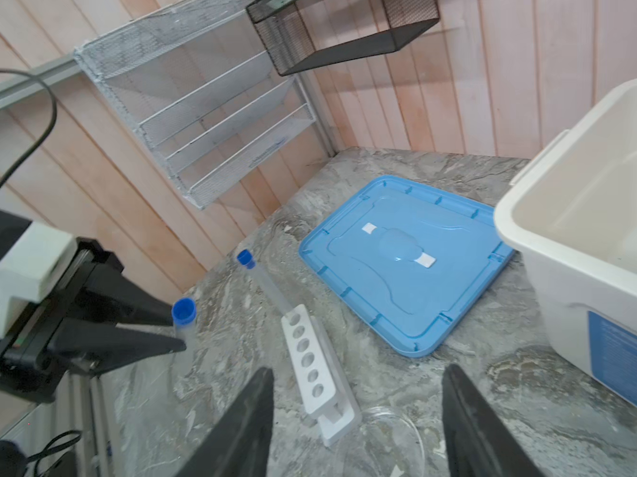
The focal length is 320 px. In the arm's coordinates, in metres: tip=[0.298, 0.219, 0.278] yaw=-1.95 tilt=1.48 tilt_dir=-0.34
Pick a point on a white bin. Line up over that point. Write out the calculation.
White bin: at (565, 297)
Going straight down, the gripper lands: below the picture
Error right in the picture ≈ 0.112 m
Error up in the picture ≈ 0.111 m
Picture right, in the arm's axes = (cos(yaw), sin(yaw)) = (cos(-1.95), sin(-1.95)) = (-0.370, -0.929)
Picture up, in the arm's axes = (-sin(yaw), cos(yaw)) = (0.929, -0.370)
Move = error right × picture right + error up × picture up = 0.112 × (-0.370, -0.929) + 0.111 × (0.929, -0.370) = (0.062, -0.145) m
Target = tip + move = (0.298, 0.219) + (0.062, -0.145) = (0.360, 0.074) m
Distance to move = √(0.062² + (-0.145)²) = 0.158 m
Already lined up (within 0.02 m)? 0.158 ≥ 0.02, so no
